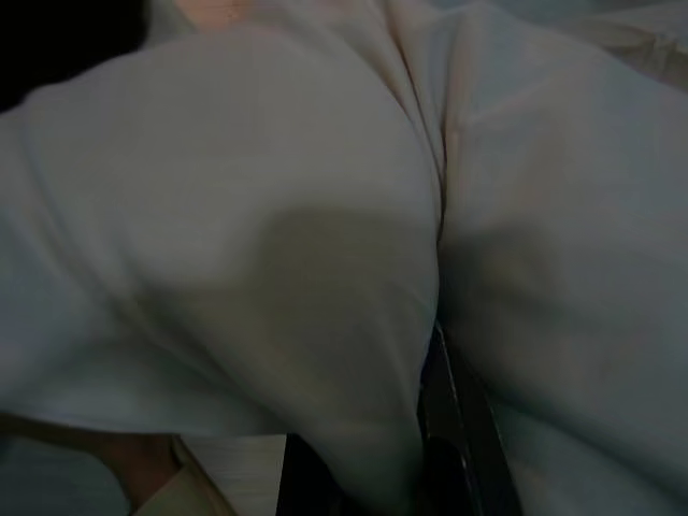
- For this image, determine the depth of the pillow located at 269,216.
- about 0.069 metres
- I want to know how far the spot at 502,361 is from the camera.
- about 0.081 metres
- Estimate the distance between the camera and the spot at 582,372.
- about 0.073 metres
- Taking depth into account, what's the distance between the pillow located at 269,216 and the spot at 627,473?
- about 0.071 metres
- ok so the spot at 385,36 and the spot at 627,473, which one is further away from the camera in this shot
- the spot at 385,36
- Tell me the distance between the camera and the spot at 558,310.
- about 0.077 metres
